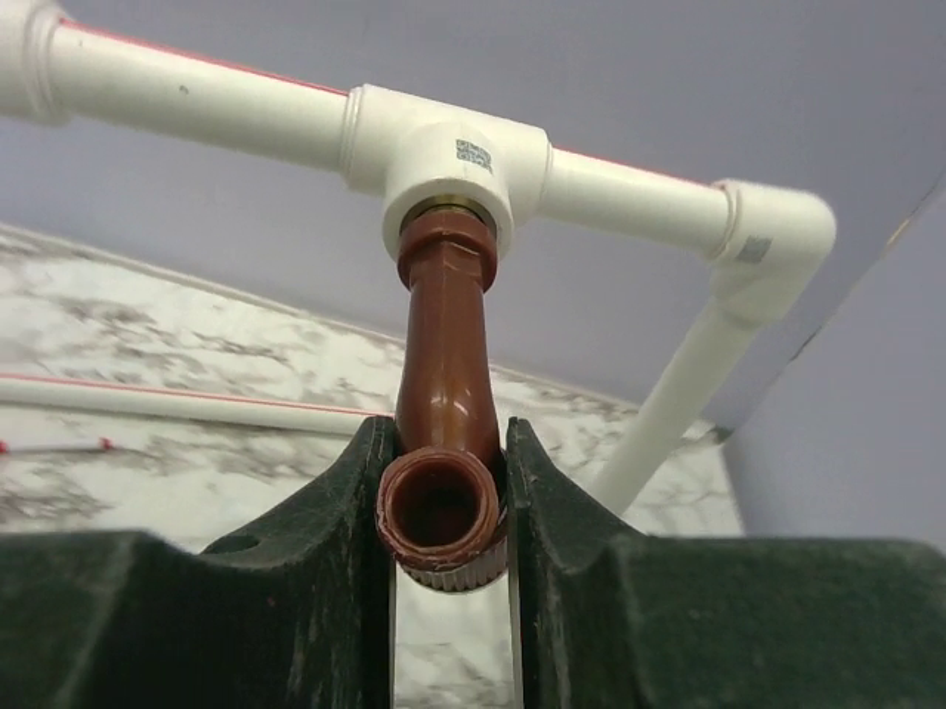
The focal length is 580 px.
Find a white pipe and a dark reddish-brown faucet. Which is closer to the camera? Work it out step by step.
White pipe: pixel (717, 340), depth ≈ 24.2 cm
Dark reddish-brown faucet: pixel (441, 516), depth ≈ 10.9 cm
Depths: 10.9 < 24.2
Answer: dark reddish-brown faucet
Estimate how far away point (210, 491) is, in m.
0.485
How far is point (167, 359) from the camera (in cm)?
57.6
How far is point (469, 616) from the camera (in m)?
0.468
